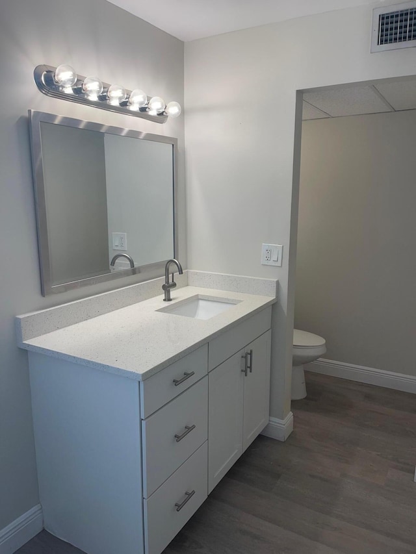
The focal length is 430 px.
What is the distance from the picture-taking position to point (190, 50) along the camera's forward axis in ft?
8.19

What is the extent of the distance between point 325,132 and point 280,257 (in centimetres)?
139

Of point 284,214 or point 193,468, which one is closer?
point 193,468

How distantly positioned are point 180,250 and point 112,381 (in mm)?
1282

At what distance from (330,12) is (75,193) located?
1.47m

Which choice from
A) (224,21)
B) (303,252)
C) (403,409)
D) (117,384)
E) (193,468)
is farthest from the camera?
(303,252)

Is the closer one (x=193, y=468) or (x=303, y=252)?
(x=193, y=468)

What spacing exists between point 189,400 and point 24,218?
96 centimetres

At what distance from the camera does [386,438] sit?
2.57 m

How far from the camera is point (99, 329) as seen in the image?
72.8 inches

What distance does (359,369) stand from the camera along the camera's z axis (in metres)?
3.36

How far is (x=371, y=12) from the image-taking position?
1.96 m

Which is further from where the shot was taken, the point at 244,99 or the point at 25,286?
the point at 244,99

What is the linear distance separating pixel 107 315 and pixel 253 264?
892mm

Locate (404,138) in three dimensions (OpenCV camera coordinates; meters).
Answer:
(1.35, -0.95, 2.99)

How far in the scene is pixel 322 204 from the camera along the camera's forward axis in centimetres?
335

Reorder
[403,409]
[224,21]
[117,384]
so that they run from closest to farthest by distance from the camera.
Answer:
1. [117,384]
2. [224,21]
3. [403,409]

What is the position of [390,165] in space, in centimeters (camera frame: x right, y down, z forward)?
(129, -78, 306)

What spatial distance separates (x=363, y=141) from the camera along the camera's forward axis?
10.3ft

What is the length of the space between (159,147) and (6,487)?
69.4 inches

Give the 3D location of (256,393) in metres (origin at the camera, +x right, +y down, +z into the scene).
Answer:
(0.26, 0.63, 2.35)

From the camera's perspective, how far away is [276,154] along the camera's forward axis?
2318 mm

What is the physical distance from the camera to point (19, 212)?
1.66 meters
